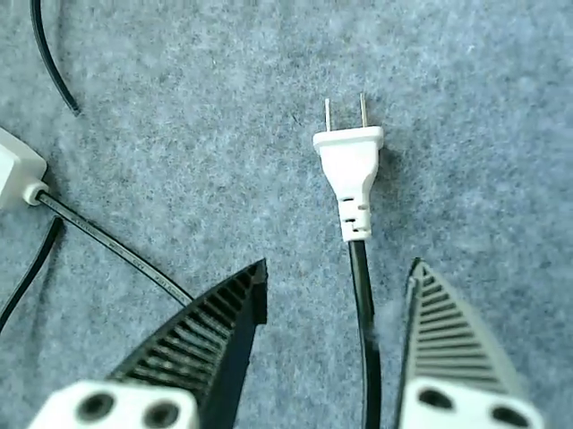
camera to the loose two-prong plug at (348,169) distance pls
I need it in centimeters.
13.5 cm, roughly.
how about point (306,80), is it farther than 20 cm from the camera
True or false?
false
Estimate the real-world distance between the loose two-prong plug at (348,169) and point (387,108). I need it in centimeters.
About 2.9 cm.
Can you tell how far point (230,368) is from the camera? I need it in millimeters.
About 95 mm from the camera.
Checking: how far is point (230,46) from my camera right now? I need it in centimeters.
16.4 cm from the camera.
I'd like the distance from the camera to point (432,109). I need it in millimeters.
About 140 mm from the camera.
